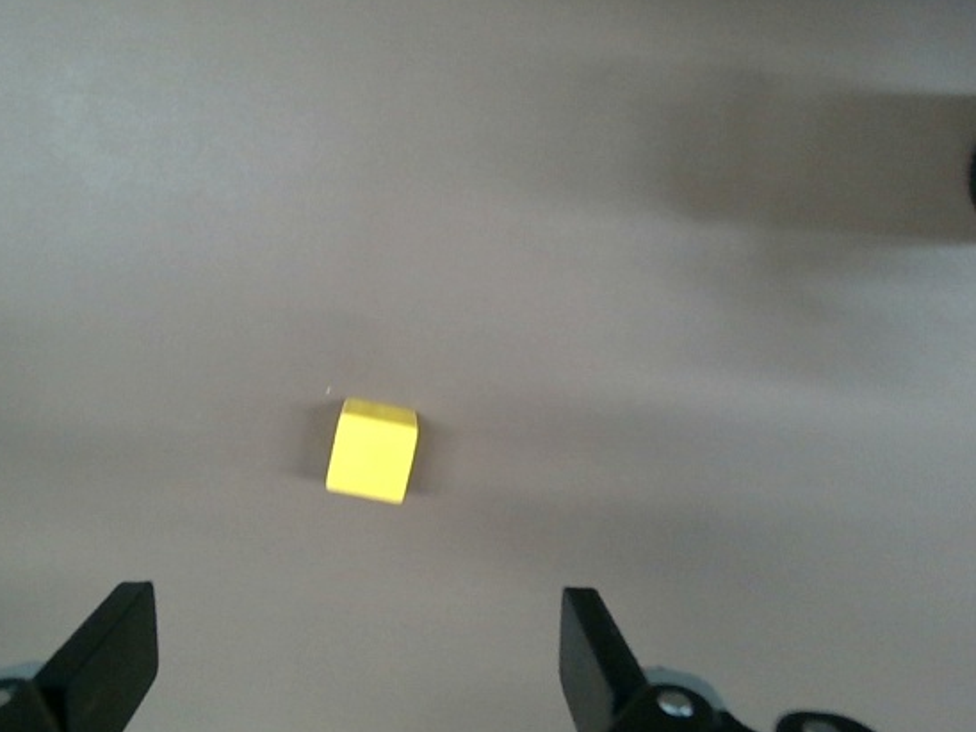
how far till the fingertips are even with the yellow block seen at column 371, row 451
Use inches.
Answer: approx. 10.1 inches
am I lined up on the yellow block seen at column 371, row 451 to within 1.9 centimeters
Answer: no
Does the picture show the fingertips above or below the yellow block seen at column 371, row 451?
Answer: below
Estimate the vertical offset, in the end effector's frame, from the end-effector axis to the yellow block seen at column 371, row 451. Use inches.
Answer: down: 1.2 inches
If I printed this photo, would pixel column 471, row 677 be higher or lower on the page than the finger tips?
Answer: lower
